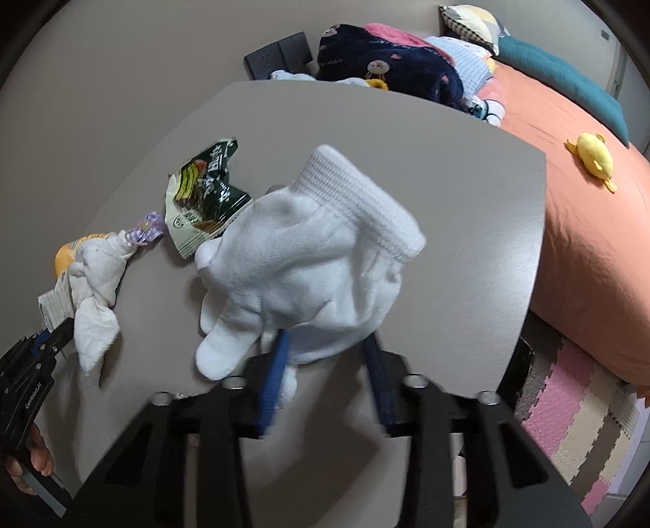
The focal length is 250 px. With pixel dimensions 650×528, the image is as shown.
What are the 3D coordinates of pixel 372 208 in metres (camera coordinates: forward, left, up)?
(0.103, -0.021, 0.027)

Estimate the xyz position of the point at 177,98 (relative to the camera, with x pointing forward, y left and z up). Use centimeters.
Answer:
(28.3, 24.4, 29.1)

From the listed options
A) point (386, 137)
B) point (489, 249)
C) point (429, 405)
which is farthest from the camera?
point (386, 137)

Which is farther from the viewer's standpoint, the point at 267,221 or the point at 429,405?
the point at 267,221

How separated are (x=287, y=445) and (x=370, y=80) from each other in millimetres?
496

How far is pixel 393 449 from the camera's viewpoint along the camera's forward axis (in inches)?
4.08

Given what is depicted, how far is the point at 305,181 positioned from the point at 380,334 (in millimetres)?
88

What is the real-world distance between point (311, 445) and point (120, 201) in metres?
0.37

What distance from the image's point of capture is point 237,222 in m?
0.13

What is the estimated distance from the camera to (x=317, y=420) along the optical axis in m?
0.12

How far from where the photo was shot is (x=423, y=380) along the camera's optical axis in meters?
0.08

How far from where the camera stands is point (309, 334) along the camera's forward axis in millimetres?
113

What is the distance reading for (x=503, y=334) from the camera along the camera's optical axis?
0.377 ft

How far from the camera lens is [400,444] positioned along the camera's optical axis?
0.10 meters

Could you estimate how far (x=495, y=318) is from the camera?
4.72 inches

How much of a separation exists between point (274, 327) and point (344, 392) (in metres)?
0.05

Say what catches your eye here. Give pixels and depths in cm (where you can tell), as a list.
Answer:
- white glove (309, 260): 10.8 cm
- orange sheet (589, 244)

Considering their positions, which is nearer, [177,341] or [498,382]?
[498,382]
